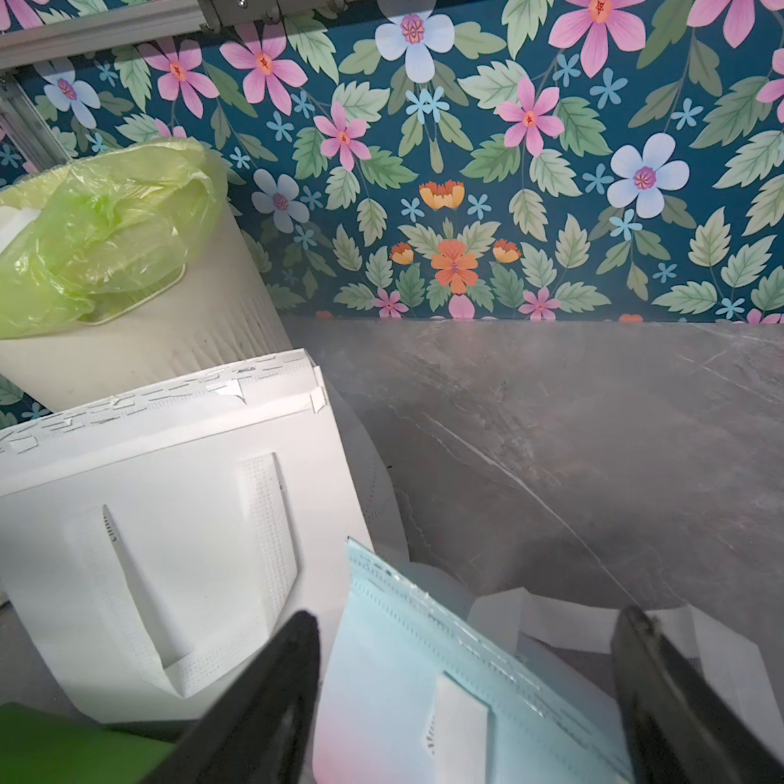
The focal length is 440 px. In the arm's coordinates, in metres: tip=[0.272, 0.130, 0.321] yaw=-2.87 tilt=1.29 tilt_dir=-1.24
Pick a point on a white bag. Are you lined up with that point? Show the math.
White bag: pixel (165, 507)
Spot straight below the gripper: (500, 729)
Gap right in the image: about -0.216 m
Gap up in the image: about 0.121 m
Image right, in the arm's axes = (cos(yaw), sin(yaw)) = (cos(-2.87), sin(-2.87)) = (-0.963, -0.268)
Image up, in the arm's axes = (-sin(yaw), cos(yaw)) = (0.268, -0.963)
Move = gap right * image right + gap up * image up = -0.216 * (-0.963, -0.268) + 0.121 * (0.268, -0.963) = (0.240, -0.059) m
New position = tip + move = (0.272, 0.130) + (0.240, -0.059) = (0.512, 0.071) m
Distance to move = sqrt(0.240^2 + (-0.059)^2) = 0.247 m
Lined up (within 0.02 m)? 0.247 >= 0.02, so no
